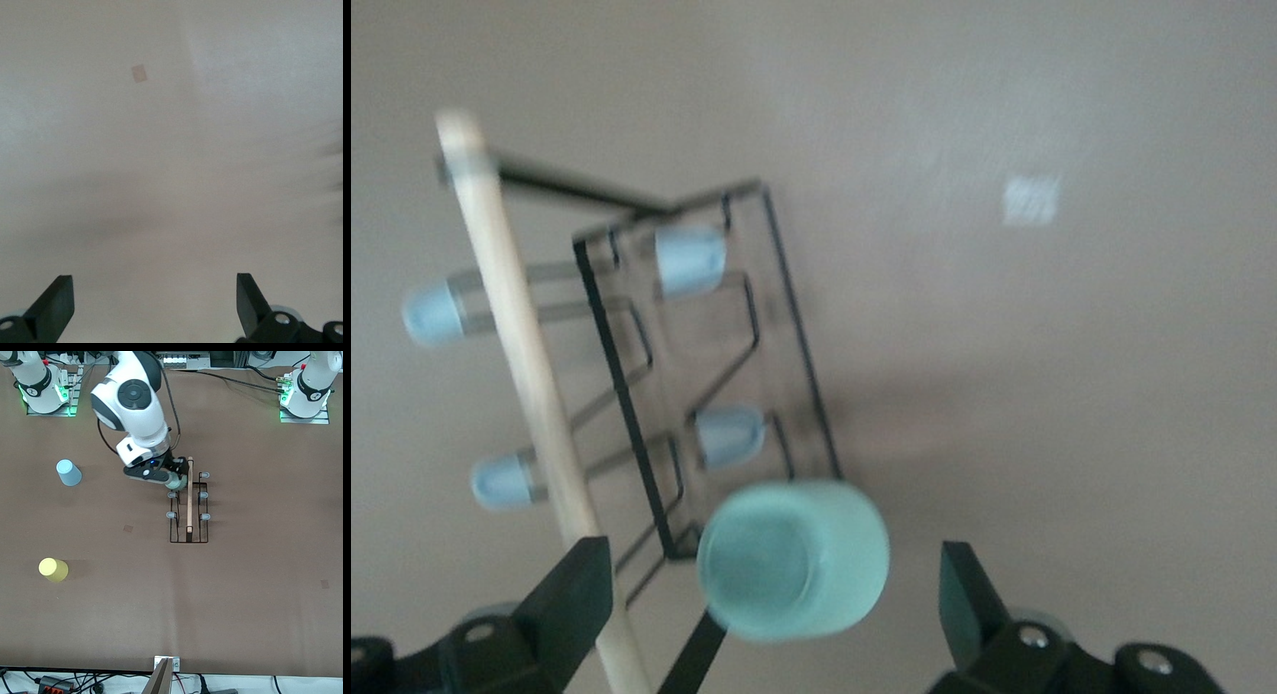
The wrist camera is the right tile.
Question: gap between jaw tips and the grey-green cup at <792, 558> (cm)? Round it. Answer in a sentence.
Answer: Distance is 7cm.

